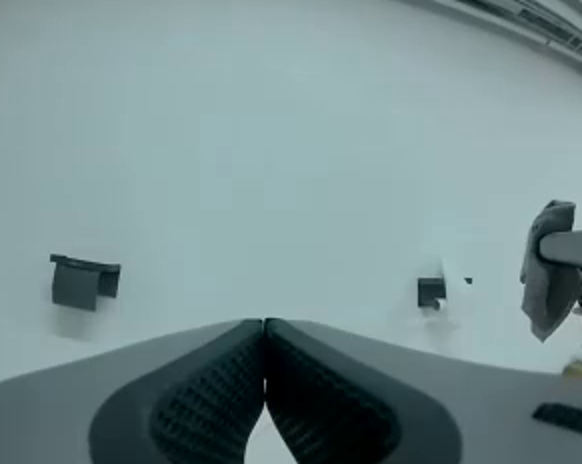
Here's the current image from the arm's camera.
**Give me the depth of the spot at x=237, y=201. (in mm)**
Somewhere near 991 millimetres.

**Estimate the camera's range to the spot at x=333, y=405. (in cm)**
Approximately 8.2 centimetres.

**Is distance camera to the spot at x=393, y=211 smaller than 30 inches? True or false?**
false

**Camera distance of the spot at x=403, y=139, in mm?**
The spot at x=403, y=139 sits about 1180 millimetres away.

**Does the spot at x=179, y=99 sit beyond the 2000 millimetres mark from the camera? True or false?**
false

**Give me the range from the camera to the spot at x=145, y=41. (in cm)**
Approximately 97.9 centimetres.

